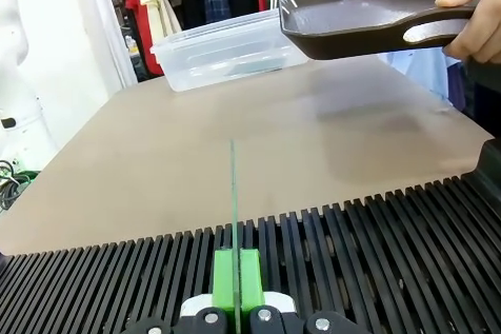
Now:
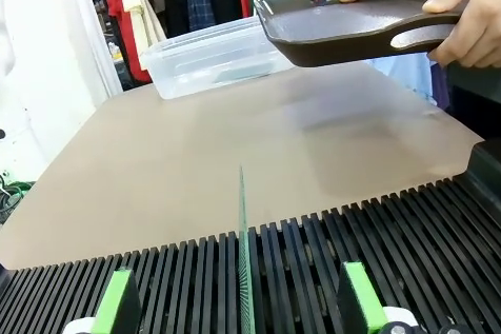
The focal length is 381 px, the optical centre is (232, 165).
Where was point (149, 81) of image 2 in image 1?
[162, 74]
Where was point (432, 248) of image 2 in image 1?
[435, 248]
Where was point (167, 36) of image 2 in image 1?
[182, 29]
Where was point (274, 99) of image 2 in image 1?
[284, 93]
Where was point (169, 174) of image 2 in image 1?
[173, 165]
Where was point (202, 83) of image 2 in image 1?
[213, 76]
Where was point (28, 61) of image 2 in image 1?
[44, 52]
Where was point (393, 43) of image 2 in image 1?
[405, 37]
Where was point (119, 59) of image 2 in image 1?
[135, 53]
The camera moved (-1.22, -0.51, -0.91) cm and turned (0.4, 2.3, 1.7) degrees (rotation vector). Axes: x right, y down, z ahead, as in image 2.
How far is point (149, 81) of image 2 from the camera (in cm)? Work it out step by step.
Match in image 1: (162, 74)
Lens distortion: small
Corrected for the turn = (162, 74) rotated by (-0.4, -2.3, -1.7) degrees = (144, 78)
Parallax in x = 144 - 149 = -5 px, too small to triangulate
Depth by eye ≈ 204.5 cm
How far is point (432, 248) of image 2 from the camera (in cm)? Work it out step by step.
Match in image 1: (435, 248)
Lens distortion: too large to triangulate
Depth by eye ≈ 21.8 cm
